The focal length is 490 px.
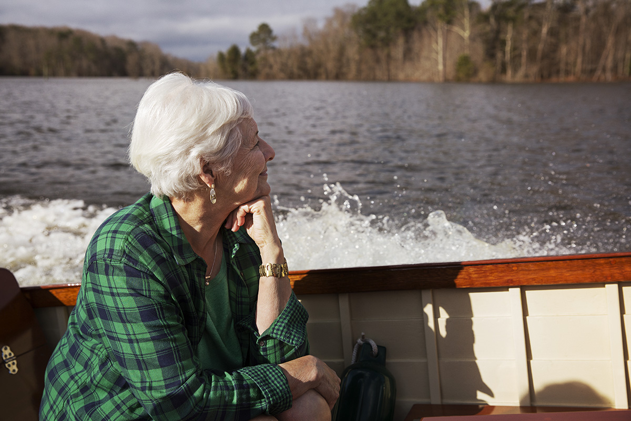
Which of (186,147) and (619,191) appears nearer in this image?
(186,147)

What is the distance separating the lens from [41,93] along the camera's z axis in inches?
743

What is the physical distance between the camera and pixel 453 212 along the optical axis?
535 cm

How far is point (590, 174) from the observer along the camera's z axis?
661 centimetres

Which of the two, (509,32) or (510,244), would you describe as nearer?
(510,244)

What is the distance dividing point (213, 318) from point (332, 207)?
4.43 m

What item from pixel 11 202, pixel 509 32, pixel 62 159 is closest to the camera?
pixel 11 202

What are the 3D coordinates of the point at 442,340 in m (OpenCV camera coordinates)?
(0.37, 0.37, 1.40)

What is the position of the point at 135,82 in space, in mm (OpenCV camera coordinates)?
(-10039, -7129, 27234)

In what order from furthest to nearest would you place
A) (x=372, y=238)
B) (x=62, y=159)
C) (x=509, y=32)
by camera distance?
(x=509, y=32) → (x=62, y=159) → (x=372, y=238)

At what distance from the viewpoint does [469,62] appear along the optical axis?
26.1m

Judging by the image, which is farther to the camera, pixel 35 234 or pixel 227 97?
pixel 35 234

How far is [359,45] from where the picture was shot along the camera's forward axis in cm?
3269

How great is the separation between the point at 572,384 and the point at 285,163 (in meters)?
6.67

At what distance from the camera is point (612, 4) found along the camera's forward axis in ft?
75.7

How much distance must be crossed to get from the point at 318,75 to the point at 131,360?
33.2m

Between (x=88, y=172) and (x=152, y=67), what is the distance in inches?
950

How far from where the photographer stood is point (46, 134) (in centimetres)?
1049

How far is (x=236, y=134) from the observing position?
3.16 feet

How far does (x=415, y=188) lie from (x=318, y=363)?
5.56 metres

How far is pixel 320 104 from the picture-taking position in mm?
15266

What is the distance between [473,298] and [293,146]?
25.9 ft

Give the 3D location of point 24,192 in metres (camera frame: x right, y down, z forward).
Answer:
(-3.73, -0.23, 6.25)
